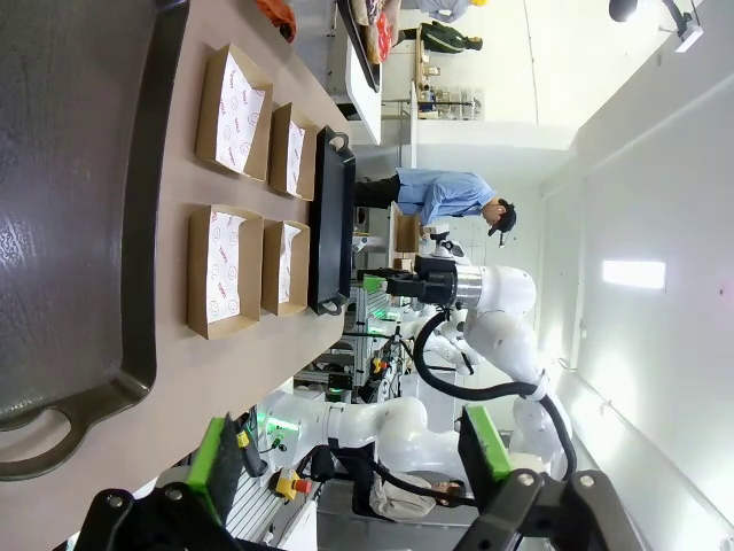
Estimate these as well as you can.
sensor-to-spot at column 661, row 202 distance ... 245 cm
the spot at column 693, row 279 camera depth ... 205 cm
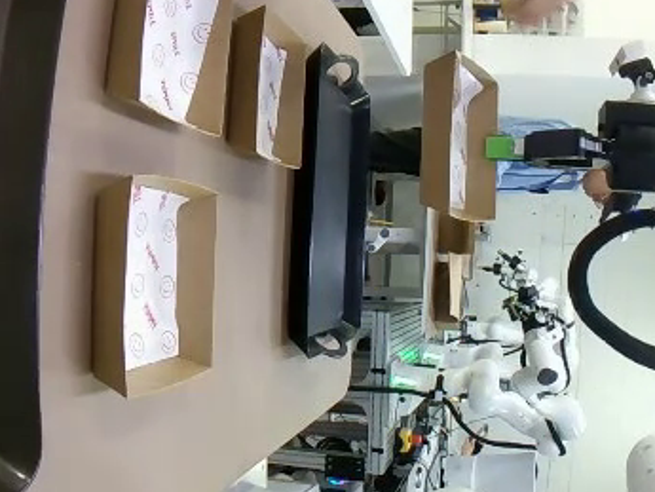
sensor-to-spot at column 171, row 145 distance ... 55 cm
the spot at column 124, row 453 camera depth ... 48 cm
